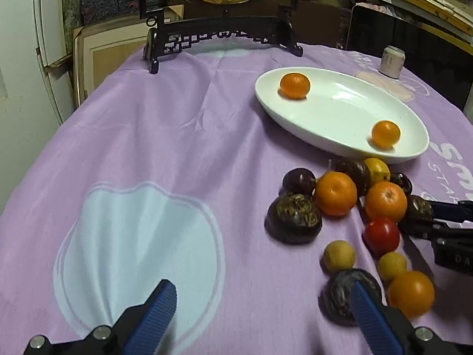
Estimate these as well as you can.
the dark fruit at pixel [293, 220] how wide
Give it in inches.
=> 1.7 inches
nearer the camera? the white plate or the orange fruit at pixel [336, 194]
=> the orange fruit
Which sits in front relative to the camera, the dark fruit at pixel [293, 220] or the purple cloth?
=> the dark fruit
